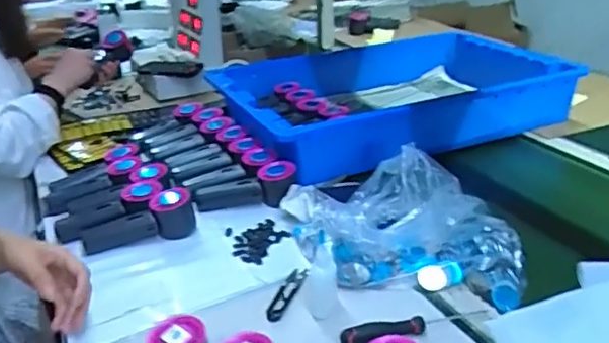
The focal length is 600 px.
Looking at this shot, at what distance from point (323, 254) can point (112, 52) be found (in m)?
0.917

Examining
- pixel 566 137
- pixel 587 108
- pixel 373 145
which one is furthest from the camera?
pixel 587 108

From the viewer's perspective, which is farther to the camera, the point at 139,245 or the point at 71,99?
the point at 71,99

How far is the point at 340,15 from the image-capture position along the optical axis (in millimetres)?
2102

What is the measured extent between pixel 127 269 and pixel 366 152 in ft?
1.385

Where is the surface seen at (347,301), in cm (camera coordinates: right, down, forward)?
(5.0, 15.1, 69.8)

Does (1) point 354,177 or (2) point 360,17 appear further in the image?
(2) point 360,17

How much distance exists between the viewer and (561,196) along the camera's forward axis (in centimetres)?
97.7

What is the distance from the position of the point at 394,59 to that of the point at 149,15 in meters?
1.115

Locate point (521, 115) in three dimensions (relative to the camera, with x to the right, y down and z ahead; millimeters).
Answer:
(398, -102, 1102)

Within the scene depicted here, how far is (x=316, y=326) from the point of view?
2.185ft

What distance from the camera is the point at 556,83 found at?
1116mm

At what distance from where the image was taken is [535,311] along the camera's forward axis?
625mm

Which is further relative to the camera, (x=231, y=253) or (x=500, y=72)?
(x=500, y=72)

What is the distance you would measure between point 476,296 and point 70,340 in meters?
0.462

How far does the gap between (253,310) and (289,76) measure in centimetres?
71.2

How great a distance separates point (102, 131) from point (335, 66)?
0.525 m

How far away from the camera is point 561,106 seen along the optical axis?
3.798ft

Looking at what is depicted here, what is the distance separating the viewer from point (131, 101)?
1424mm

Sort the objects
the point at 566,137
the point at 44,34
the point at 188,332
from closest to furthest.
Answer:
the point at 188,332
the point at 566,137
the point at 44,34

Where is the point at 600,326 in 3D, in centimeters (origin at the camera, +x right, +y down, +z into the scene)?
(28.6, 15.0, 58.4)

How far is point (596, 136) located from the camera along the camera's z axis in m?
1.140

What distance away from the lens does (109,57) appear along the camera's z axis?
1367 mm
